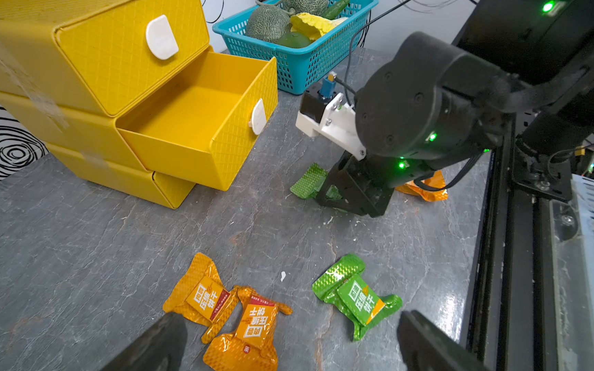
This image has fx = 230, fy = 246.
Query: How far from the camera would you say the spot at x=357, y=244 is? Roughly is fine.
Result: 30 centimetres.
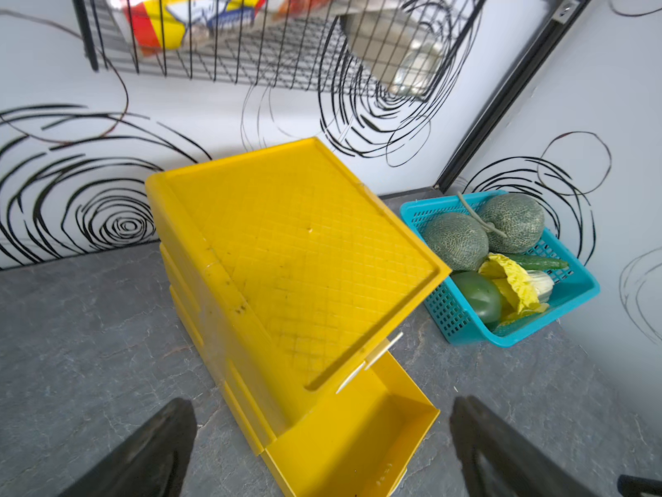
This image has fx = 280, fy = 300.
Query: How far from the camera would you say the spot at x=627, y=22 is? Roughly is fine.
Result: 50 centimetres.
